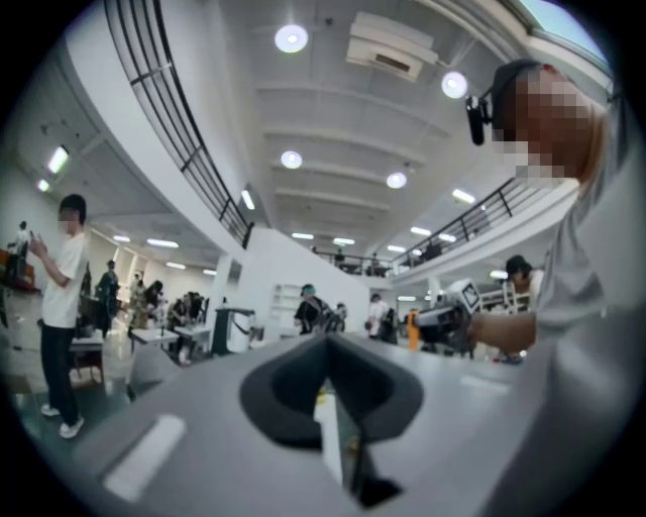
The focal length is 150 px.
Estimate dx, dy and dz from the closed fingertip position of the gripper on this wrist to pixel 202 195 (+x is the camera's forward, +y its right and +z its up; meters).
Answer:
(2.222, -2.369, 1.276)

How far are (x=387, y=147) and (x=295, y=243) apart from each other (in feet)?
14.513

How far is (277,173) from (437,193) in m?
5.927

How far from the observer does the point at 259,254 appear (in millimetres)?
4374

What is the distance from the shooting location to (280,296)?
3.994m

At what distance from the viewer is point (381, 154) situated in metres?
4.513

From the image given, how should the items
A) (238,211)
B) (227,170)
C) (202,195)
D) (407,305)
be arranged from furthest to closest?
(407,305)
(238,211)
(227,170)
(202,195)

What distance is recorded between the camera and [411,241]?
847.4 centimetres

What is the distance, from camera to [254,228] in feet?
15.281

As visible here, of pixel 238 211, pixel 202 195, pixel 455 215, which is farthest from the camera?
pixel 455 215

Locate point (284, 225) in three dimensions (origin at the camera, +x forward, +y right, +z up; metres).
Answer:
(8.646, -2.415, 1.953)

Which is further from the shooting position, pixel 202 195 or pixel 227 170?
pixel 227 170

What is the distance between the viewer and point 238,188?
381.2 centimetres

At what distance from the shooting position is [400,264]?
6390 mm

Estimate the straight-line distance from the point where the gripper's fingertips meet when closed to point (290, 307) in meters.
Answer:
4.154

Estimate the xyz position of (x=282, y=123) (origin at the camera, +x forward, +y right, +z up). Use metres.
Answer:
(3.692, -1.334, 4.186)

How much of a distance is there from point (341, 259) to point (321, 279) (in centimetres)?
222.0

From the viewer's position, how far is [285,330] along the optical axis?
3.421m

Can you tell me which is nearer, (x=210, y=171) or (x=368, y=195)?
(x=210, y=171)

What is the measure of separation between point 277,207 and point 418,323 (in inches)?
306.18

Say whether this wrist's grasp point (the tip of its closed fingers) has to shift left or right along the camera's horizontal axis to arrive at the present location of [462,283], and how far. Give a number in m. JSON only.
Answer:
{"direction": "right", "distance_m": 0.320}

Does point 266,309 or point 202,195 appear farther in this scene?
point 266,309

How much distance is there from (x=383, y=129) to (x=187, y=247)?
7.043 meters

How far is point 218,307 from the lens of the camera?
296.3 cm

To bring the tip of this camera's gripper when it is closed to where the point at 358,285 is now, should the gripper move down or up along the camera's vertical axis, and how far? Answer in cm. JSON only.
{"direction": "down", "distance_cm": 75.5}

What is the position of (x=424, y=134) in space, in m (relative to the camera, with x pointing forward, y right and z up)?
(3.506, 3.139, 3.941)

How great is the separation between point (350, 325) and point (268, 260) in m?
3.054
